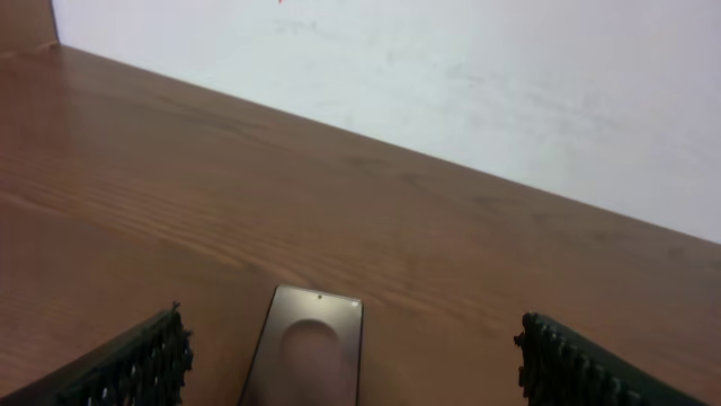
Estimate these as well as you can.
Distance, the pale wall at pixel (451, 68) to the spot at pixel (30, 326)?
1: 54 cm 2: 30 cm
1
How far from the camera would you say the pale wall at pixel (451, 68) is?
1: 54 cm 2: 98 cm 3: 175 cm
1
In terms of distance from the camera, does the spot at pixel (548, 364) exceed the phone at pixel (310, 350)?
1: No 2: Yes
1
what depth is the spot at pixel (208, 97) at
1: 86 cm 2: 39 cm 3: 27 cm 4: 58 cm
4
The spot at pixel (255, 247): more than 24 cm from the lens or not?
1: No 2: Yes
2
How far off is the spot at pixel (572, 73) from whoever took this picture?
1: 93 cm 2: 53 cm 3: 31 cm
2
